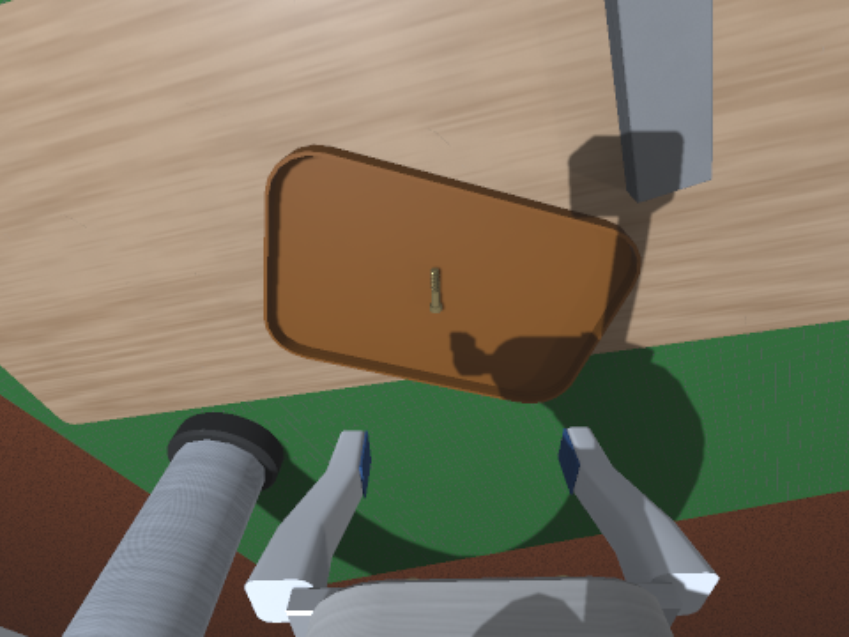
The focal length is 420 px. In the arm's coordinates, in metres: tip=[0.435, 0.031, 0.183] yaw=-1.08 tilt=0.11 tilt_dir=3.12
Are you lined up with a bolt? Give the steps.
Bolt: pixel (435, 301)
Spot straight below the gripper: (460, 277)
Offset right in the picture ≈ -0.015 m
Offset up in the picture ≈ -0.013 m
Picture right, in the arm's axes = (cos(yaw), sin(yaw)) = (cos(-1.08), sin(-1.08)) = (0.471, -0.882)
Picture up, in the arm's axes = (-sin(yaw), cos(yaw)) = (0.882, 0.471)
Move = offset right * picture right + offset up * picture up = -0.015 * (0.471, -0.882) + (-0.013) * (0.882, 0.471) = (-0.019, 0.007) m
Goal = tip + move = (0.435, 0.031) + (-0.019, 0.007) = (0.416, 0.038) m
Length of the move = sqrt((-0.019)^2 + 0.007^2) = 0.02025 m
Lined up (within 0.02 m)? 0.02025 >= 0.02, so no
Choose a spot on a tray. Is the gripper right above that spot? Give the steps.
Tray: pixel (483, 255)
Spot straight below the gripper: (460, 277)
Offset right in the picture ≈ 0.012 m
Offset up in the picture ≈ 0.015 m
Picture right, in the arm's axes = (cos(yaw), sin(yaw)) = (cos(-1.08), sin(-1.08)) = (0.471, -0.882)
Picture up, in the arm's axes = (-sin(yaw), cos(yaw)) = (0.882, 0.471)
Move = offset right * picture right + offset up * picture up = 0.012 * (0.471, -0.882) + 0.015 * (0.882, 0.471) = (0.019, -0.004) m
Goal = tip + move = (0.435, 0.031) + (0.019, -0.004) = (0.454, 0.027) m
Length of the move = sqrt(0.019^2 + (-0.004)^2) = 0.019 m
Lined up (within 0.02 m)? 0.019 < 0.02, so yes
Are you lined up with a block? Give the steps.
Block: pixel (662, 92)
Spot straight below the gripper: (460, 277)
Offset right in the picture ≈ 0.081 m
Offset up in the picture ≈ 0.100 m
Picture right, in the arm's axes = (cos(yaw), sin(yaw)) = (cos(-1.08), sin(-1.08)) = (0.471, -0.882)
Picture up, in the arm's axes = (-sin(yaw), cos(yaw)) = (0.882, 0.471)
Move = offset right * picture right + offset up * picture up = 0.081 * (0.471, -0.882) + 0.100 * (0.882, 0.471) = (0.126, -0.024) m
Goal = tip + move = (0.435, 0.031) + (0.126, -0.024) = (0.561, 0.007) m
Length of the move = sqrt(0.126^2 + (-0.024)^2) = 0.128 m
Lined up (within 0.02 m)? 0.128 >= 0.02, so no
